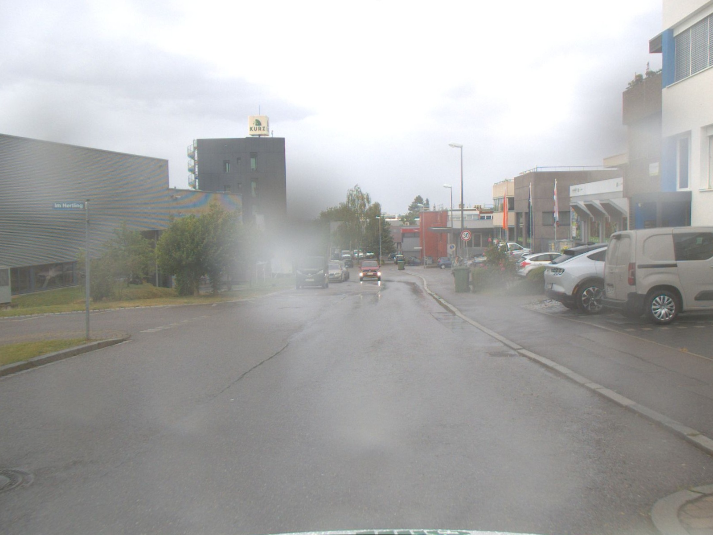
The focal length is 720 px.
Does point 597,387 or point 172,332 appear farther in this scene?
point 172,332

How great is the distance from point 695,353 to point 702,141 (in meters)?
12.6

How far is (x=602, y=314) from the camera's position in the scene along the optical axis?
16074mm

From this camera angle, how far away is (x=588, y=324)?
46.6 feet

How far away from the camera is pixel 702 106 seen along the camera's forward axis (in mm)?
20144

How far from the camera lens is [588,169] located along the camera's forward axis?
65.8 metres

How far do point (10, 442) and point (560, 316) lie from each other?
41.9ft

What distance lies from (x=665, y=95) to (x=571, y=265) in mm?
9396

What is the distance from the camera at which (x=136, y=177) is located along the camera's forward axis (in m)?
51.4

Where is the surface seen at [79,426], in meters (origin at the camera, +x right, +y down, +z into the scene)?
(-2.58, 1.41, 6.78)

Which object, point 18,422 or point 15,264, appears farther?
point 15,264

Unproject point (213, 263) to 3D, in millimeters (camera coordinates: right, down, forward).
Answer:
(-6012, -170, 30447)

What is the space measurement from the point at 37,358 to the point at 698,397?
913cm

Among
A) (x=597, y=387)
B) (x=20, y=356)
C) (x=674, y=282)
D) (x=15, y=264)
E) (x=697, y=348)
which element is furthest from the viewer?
(x=15, y=264)

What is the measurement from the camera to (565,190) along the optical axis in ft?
216

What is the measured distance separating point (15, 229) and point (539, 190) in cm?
4467

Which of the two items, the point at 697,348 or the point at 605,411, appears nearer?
the point at 605,411

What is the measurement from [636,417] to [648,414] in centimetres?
13

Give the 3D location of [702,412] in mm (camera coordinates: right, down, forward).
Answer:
(3309, 1321, 6809)

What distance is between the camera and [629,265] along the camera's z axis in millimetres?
13736

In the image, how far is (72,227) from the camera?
145ft

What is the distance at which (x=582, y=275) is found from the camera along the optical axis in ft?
54.4

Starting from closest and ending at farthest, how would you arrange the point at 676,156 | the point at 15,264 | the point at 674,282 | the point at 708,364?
the point at 708,364 → the point at 674,282 → the point at 676,156 → the point at 15,264
